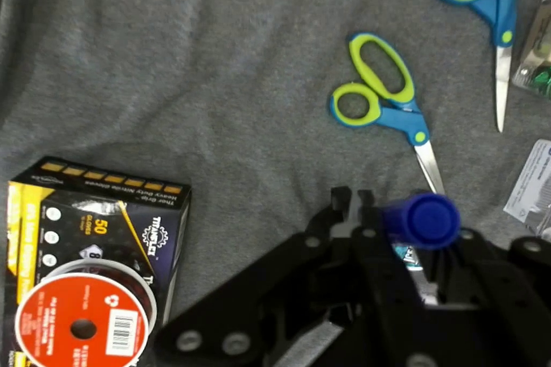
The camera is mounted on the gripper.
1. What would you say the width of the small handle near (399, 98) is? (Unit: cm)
4.1 cm
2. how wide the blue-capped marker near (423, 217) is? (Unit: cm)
1.8 cm
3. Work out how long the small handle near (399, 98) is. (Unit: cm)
7.9 cm
